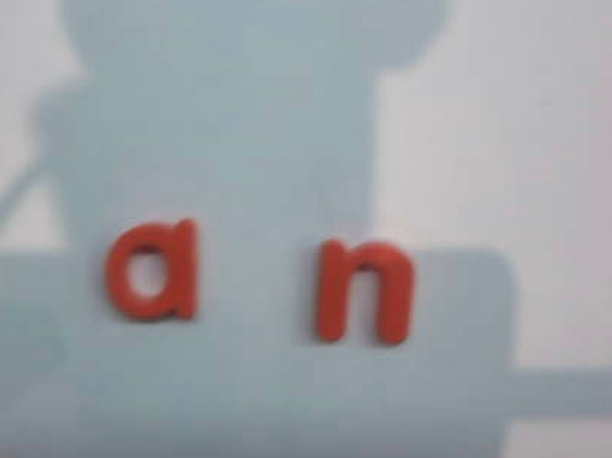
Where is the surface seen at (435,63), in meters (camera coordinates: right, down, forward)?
(0.030, -0.038, 0.159)

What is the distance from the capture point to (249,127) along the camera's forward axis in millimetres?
157

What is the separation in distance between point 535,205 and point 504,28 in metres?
0.042

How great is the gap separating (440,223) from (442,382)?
0.128 ft

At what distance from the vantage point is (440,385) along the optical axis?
168 millimetres

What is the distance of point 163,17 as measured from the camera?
15.2 centimetres

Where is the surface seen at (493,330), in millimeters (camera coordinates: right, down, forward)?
(45, 25, 168)

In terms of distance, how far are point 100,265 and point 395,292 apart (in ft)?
0.230

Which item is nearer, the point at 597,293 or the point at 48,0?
the point at 48,0

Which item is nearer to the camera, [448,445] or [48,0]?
[48,0]

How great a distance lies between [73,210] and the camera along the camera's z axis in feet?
0.507

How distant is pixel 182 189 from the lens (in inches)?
6.17

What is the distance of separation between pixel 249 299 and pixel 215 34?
0.062m

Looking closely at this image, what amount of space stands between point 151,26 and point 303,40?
0.035 meters

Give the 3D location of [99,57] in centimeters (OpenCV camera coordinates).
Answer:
(-4.7, -3.9, 15.2)

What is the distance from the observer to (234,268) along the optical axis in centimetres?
16.0

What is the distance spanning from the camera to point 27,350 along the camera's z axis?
15.7 centimetres

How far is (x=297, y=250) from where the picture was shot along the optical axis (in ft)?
0.528

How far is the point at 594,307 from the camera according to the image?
17.0 cm

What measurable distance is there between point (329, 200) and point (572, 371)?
7.3 centimetres
